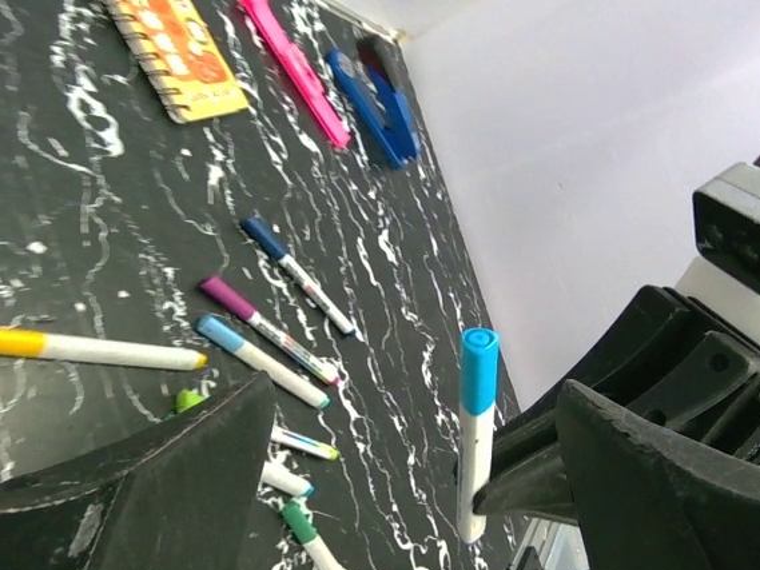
In the camera's view, which direction should the gripper travel to get farther from the green cap located at (303, 530), left or right?
right
Cutting a taut straight cable from the camera to each object, which object, the green cap located at (303, 530) or the blue cap located at (478, 361), gets the shorter cable?
the blue cap
Suppose the blue cap located at (478, 361) and the green cap located at (303, 530) swapped positions. From the camera's view, which side of the green cap located at (303, 530) would the blue cap located at (478, 361) sit on, left or right?
left
Switching sharp focus from the blue cap located at (478, 361) to the green cap located at (303, 530), should the focus distance move nearer or farther?
farther
